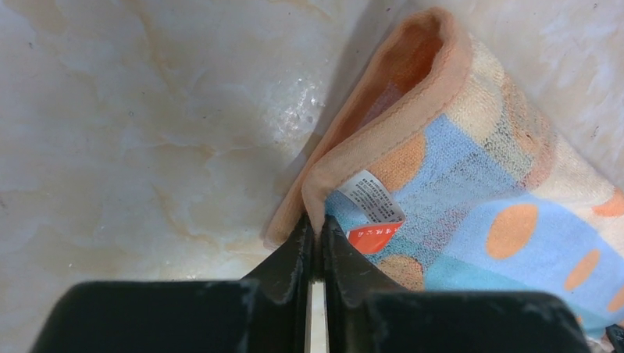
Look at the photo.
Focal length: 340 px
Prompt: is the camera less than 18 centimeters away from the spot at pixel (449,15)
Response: Yes

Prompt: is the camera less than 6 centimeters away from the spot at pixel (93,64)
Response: No

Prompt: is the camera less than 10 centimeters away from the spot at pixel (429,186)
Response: No

